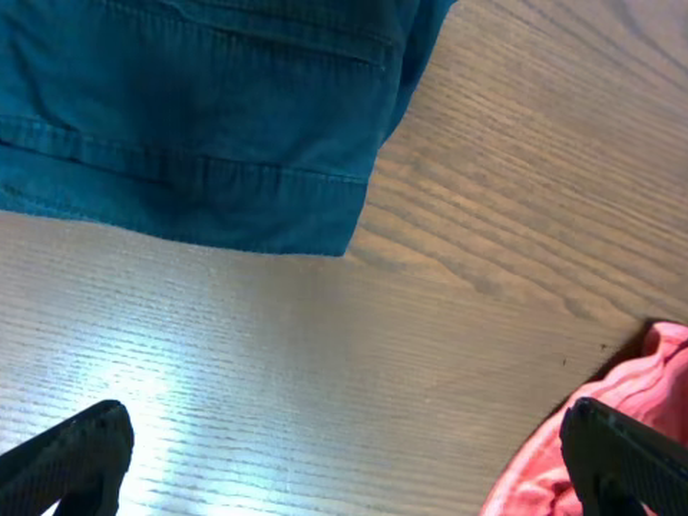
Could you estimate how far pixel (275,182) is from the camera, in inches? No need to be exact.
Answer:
8 in
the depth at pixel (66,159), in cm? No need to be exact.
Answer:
17 cm
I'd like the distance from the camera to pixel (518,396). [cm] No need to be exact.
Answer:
35 cm
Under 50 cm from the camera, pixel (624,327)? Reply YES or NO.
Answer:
YES
